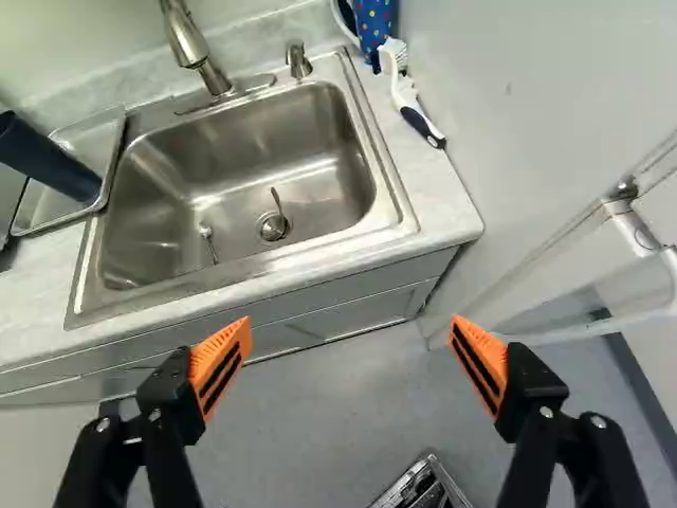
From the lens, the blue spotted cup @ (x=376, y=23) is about 19 inches away.
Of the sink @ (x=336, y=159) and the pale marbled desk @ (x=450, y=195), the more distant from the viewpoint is the sink.
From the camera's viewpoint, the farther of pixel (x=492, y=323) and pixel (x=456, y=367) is pixel (x=456, y=367).
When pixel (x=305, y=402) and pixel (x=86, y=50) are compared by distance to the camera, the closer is pixel (x=86, y=50).
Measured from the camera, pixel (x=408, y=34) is 19 inches away.
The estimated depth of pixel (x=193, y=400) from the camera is 5 inches.
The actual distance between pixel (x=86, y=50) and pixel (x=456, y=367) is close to 60 inches.
